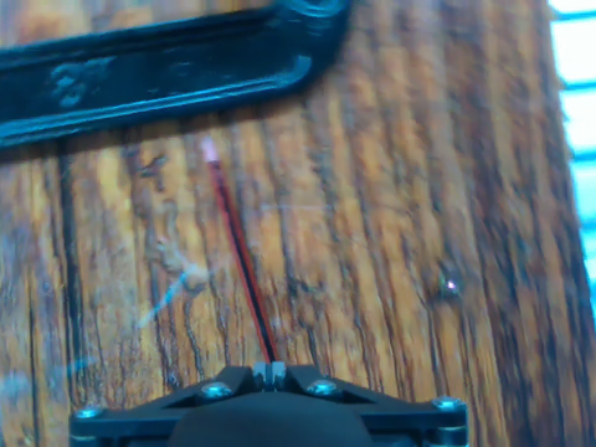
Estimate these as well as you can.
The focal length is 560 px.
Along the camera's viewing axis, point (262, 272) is 300 mm out.
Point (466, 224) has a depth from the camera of 306 mm.
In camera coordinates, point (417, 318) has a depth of 305 mm.
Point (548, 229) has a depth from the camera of 309 mm.
